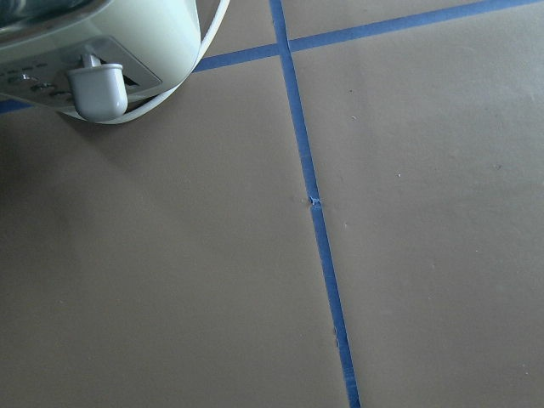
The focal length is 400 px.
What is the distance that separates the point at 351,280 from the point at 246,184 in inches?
4.97

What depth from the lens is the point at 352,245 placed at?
13.73 inches

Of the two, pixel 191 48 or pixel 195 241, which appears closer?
pixel 191 48

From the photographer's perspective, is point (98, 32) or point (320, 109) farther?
point (320, 109)

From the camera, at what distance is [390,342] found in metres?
0.357

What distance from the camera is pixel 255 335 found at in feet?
1.161

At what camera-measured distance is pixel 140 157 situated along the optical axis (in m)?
0.339

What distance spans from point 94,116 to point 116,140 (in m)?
0.140

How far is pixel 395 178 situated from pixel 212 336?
214 mm

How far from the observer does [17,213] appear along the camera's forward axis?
0.340m

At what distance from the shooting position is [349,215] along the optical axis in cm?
34.7

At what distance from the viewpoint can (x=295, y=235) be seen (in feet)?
1.138

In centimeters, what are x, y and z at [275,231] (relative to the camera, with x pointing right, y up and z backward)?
(0.3, -2.2, -34.6)

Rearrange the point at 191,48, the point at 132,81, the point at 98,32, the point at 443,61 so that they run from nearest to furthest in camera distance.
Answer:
the point at 98,32 < the point at 132,81 < the point at 191,48 < the point at 443,61

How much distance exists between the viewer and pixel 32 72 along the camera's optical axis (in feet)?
0.661

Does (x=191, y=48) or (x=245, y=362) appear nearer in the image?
(x=191, y=48)

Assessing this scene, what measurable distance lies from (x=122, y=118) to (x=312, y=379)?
0.925 ft

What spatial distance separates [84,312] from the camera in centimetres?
34.9

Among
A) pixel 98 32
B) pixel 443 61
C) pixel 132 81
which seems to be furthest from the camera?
pixel 443 61

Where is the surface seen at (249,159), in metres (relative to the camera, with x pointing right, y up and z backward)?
(-0.020, 0.040, -0.341)

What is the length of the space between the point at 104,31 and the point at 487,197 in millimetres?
322

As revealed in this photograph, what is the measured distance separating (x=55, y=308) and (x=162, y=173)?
153mm

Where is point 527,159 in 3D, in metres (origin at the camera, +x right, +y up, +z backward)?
(0.223, 0.041, -0.345)
